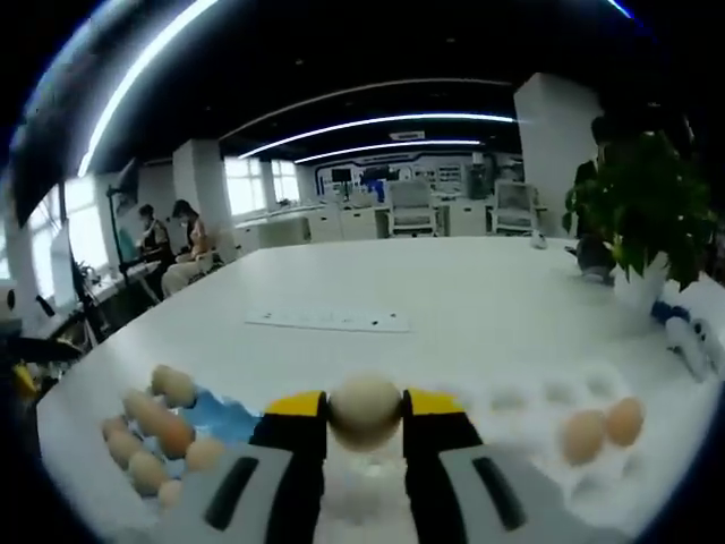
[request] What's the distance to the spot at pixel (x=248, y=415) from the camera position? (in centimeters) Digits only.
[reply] 17.4
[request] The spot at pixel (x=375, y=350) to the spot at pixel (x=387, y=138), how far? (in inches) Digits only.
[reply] 250.3
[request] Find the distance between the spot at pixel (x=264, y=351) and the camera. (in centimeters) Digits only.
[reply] 31.1
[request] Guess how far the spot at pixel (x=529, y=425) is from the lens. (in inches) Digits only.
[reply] 5.8
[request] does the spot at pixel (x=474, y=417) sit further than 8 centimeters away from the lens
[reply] yep
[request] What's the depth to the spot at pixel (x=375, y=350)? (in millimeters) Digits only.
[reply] 296
